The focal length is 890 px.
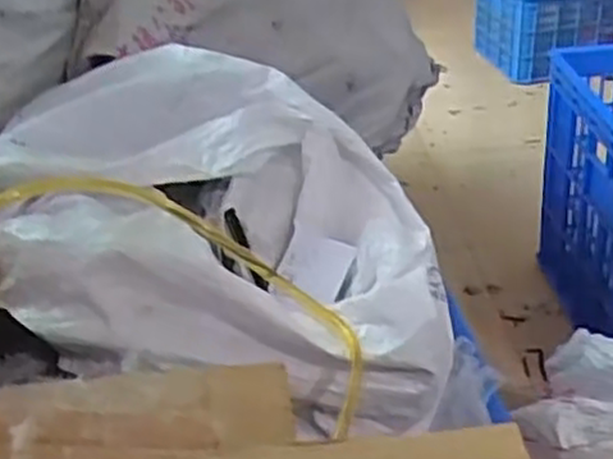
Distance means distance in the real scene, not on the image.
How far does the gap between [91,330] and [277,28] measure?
0.607 m

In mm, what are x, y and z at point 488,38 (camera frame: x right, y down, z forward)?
(589, -618, 2839)

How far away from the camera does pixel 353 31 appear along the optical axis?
1274mm

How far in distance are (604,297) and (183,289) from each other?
1.066m

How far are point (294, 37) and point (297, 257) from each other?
0.469m

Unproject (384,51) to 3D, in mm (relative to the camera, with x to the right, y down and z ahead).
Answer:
(115, -262, 1296)

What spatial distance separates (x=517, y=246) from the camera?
2017 mm

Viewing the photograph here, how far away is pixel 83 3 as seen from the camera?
115.7 centimetres

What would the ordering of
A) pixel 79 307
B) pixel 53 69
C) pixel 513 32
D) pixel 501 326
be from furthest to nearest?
pixel 513 32, pixel 501 326, pixel 53 69, pixel 79 307

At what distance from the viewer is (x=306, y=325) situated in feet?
2.482

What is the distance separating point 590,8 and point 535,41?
19.9cm

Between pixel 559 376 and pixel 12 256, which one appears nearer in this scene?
pixel 12 256

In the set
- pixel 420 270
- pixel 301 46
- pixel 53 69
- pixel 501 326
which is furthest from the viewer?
pixel 501 326

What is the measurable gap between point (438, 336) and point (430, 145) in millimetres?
1698

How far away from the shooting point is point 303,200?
875 millimetres

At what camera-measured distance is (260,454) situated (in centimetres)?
56.9

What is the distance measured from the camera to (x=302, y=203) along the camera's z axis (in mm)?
874

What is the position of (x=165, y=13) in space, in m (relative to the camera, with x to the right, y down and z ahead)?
(-0.175, -0.268, 1.104)

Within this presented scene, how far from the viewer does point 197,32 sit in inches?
44.86

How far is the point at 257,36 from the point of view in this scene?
1.193 metres

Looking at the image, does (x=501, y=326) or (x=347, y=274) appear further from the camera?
(x=501, y=326)

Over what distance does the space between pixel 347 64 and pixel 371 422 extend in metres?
0.646
